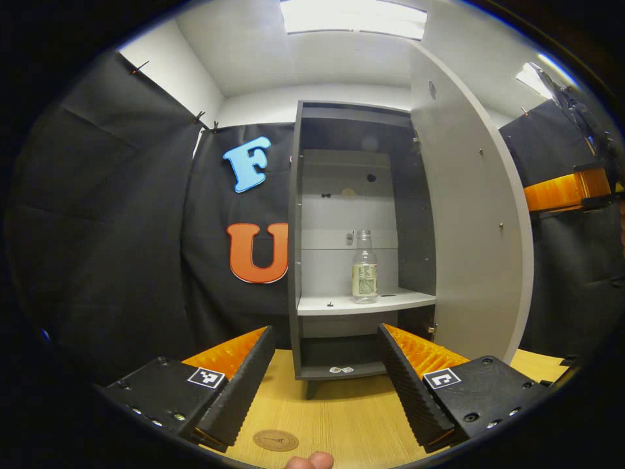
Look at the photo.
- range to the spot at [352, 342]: 0.623 metres
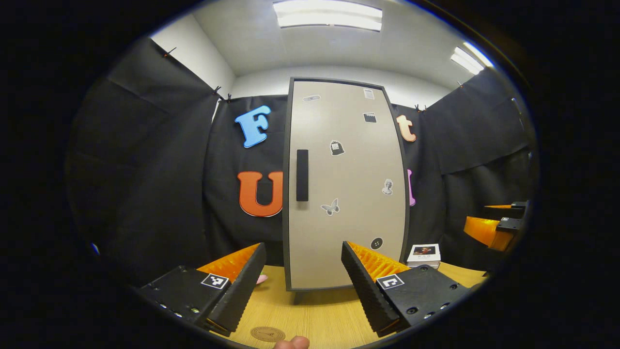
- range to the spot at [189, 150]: 0.762 metres
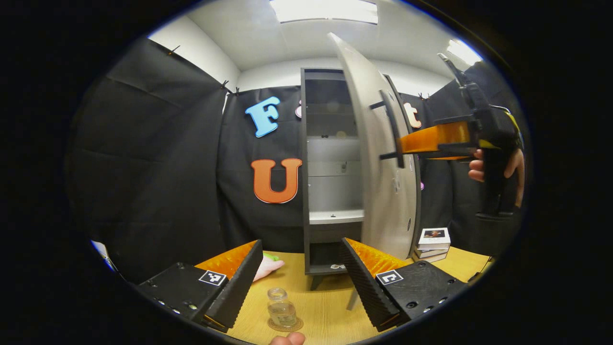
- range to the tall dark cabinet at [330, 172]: 0.716 metres
